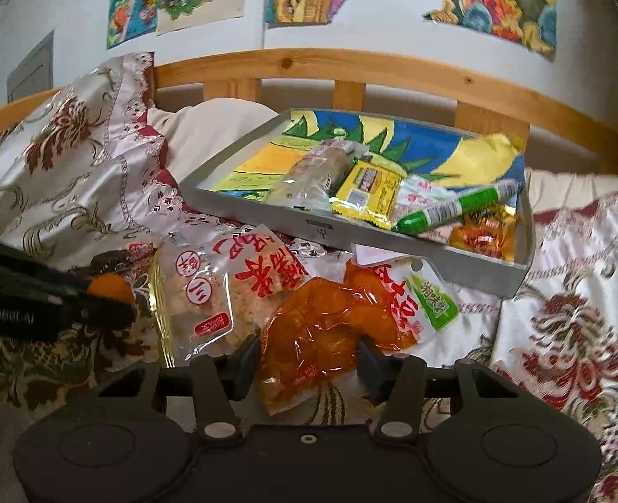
Q: Which is the more distant of the spot at column 429, row 114 and the orange snack packet at pixel column 326, row 327? Answer in a sentence.
A: Of the spot at column 429, row 114 and the orange snack packet at pixel column 326, row 327, the more distant from the viewpoint is the spot at column 429, row 114.
Q: Which is the far one, the spot at column 549, row 224 or the spot at column 415, row 261? Answer in a sentence.
A: Ranking the spot at column 549, row 224 and the spot at column 415, row 261 by depth, the farther comes out as the spot at column 549, row 224.
Q: camera to the spot at column 310, row 306 longer than camera to the spot at column 164, row 74?
A: Nope
Q: How far does the spot at column 409, row 24 lie from the point of view of this shot? Roughly is fine. Answer in a sentence.
A: The spot at column 409, row 24 lies at roughly 38 cm from the camera.
Q: Could you work out the distance between the orange snack packet at pixel column 326, row 327 and the spot at column 409, row 24? Roughly is fine. Answer in a sentence.
A: Measured point to point, the orange snack packet at pixel column 326, row 327 and the spot at column 409, row 24 are 51 cm apart.
Q: Report the depth value at the spot at column 544, row 206. Roughly is fine. Answer in a sentence.
A: The distance from the camera to the spot at column 544, row 206 is 25 cm.
Q: Tell me the distance between the spot at column 164, row 74 and the spot at column 415, row 261. Roughly is fine. Answer in a sentence.
A: The spot at column 164, row 74 and the spot at column 415, row 261 are 64 cm apart.
Q: Measure the spot at column 544, row 206 to the spot at column 429, row 114, straight line. Roughly is fine. Answer in a sentence.
A: The estimated distance from the spot at column 429, row 114 to the spot at column 544, row 206 is 23 cm.
